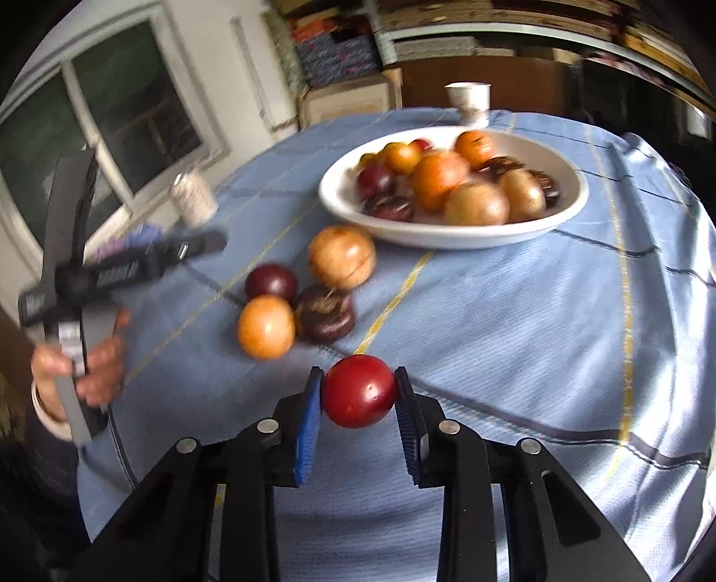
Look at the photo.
<question>Is a leftward move in the image the correct choice for getting from the paper cup seen at <468, 103> to the dark red fruit seen at <271, 282>?</question>
<answer>yes</answer>
<question>Considering only the dark red fruit seen at <271, 282> and the paper cup seen at <468, 103>, is the paper cup seen at <468, 103> in the background or the foreground?</question>
<answer>the background</answer>
<question>Is `depth(the dark brown fruit seen at <325, 314>) - depth(the paper cup seen at <468, 103>)` negative or positive?</question>
<answer>negative</answer>
<question>Which would survive longer if the image were gradually cropped from the right: the paper cup seen at <468, 103> or the dark red fruit seen at <271, 282>?</question>
<answer>the dark red fruit</answer>
<question>When handing tools across in bottom-to-top image order, which of the paper cup seen at <468, 103> or the dark red fruit seen at <271, 282> passes over first?</question>
<answer>the dark red fruit</answer>
<question>Trimming the picture strip by strip from its bottom, does the paper cup seen at <468, 103> survive longer than the dark red fruit seen at <271, 282>?</question>
<answer>yes</answer>
